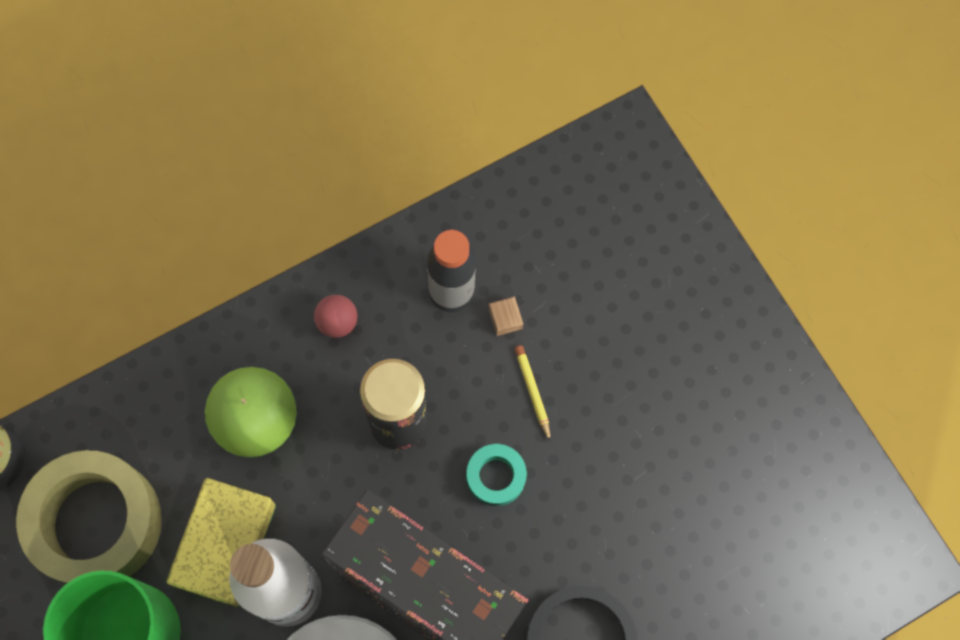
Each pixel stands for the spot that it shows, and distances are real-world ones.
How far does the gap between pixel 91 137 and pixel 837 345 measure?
3.796ft

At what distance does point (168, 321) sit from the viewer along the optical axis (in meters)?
1.922

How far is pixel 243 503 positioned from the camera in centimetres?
116.2

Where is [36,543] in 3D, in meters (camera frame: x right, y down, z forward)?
(-0.382, 0.192, 1.137)

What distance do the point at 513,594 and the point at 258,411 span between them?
298 mm

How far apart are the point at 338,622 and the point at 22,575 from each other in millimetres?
288

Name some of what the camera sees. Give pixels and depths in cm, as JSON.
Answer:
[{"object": "pen", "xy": [532, 389], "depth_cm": 122.7}, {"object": "sponge", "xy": [218, 538], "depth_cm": 115.3}]

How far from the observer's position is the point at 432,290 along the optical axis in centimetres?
121.8

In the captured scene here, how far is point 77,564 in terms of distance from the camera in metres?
1.133

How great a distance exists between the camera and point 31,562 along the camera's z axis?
3.716 ft

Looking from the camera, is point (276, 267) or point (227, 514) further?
point (276, 267)

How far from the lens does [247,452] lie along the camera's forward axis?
1.165 m

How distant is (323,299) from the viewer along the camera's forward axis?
122.4 cm

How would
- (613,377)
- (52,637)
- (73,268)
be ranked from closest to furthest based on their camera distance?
(52,637) → (613,377) → (73,268)

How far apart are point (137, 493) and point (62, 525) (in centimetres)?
9.3

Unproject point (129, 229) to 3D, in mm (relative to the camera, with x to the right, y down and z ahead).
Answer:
(-520, -134, 1961)

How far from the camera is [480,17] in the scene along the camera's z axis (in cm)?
207.4

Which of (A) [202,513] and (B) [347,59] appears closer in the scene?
(A) [202,513]
